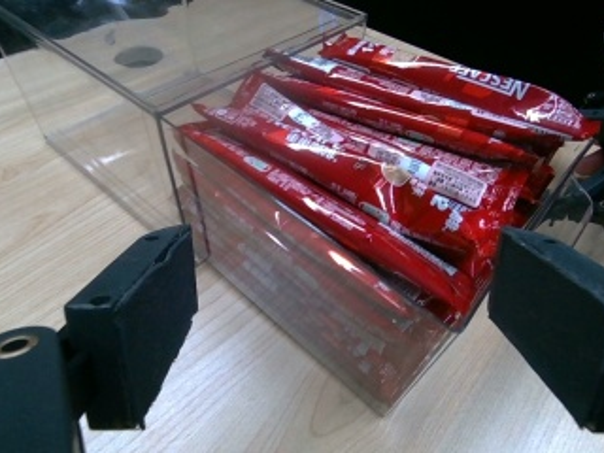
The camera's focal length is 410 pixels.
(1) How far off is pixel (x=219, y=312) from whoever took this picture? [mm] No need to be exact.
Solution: I'd estimate 236mm.
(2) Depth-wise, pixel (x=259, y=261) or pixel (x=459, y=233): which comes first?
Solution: Pixel (x=459, y=233), I think.
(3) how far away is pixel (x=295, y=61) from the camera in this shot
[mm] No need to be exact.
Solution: Somewhere near 215mm.
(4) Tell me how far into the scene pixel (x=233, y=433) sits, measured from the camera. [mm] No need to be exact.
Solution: I'd estimate 194mm.
